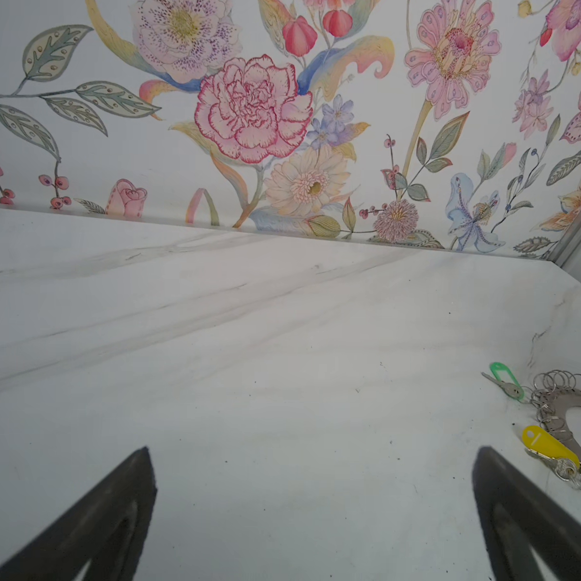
> Imagine wiping the image blank with a sideways stroke beginning at the right border. Does the yellow tag at column 545, row 444 vanish ahead of the centre point?
yes
> If you ran np.fliplr on the photo, which side would the green tag at column 505, row 380 appear on, right or left?
left
